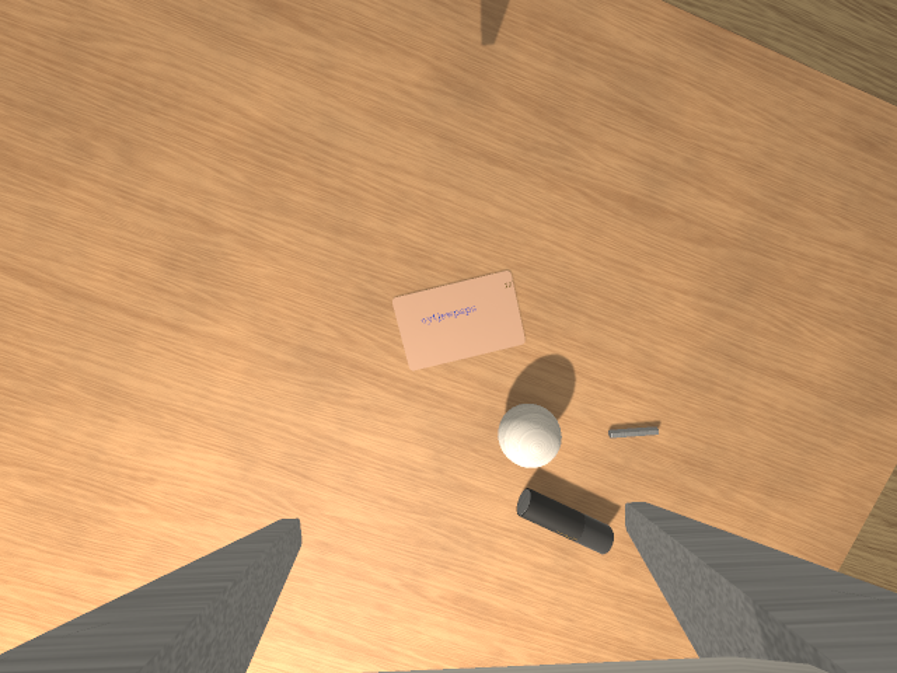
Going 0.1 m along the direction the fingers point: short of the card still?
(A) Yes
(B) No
(A) Yes
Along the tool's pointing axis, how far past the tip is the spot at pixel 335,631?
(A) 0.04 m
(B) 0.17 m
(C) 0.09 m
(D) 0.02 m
(B) 0.17 m
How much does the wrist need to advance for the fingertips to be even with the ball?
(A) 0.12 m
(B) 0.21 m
(A) 0.12 m
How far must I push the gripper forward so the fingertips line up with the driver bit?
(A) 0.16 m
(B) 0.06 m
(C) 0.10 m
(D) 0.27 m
(A) 0.16 m
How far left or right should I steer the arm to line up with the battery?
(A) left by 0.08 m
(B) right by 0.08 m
(B) right by 0.08 m
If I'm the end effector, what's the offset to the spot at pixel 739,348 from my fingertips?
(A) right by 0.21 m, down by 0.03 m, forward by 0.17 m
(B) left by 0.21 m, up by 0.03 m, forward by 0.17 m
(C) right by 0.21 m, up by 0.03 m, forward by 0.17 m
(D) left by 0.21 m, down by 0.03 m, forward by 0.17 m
(C) right by 0.21 m, up by 0.03 m, forward by 0.17 m
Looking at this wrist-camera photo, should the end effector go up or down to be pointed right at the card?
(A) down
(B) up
(B) up
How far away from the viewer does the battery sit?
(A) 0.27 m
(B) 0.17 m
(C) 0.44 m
(A) 0.27 m
